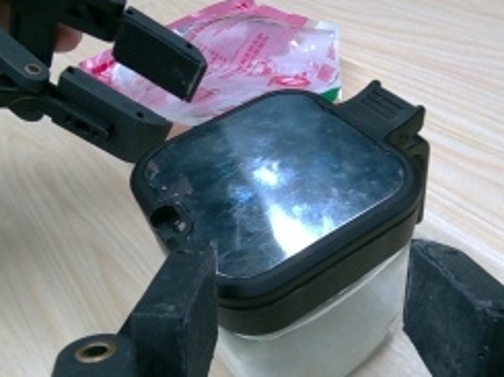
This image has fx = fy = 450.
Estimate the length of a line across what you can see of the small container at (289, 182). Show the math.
Real size ≈ 10.7 cm
Edges: (251, 102), (382, 345)
Size in pixels = √((382 - 251)² + (345 - 102)²) = 276 px
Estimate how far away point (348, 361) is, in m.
0.169
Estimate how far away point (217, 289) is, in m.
0.111
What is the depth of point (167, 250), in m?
0.120
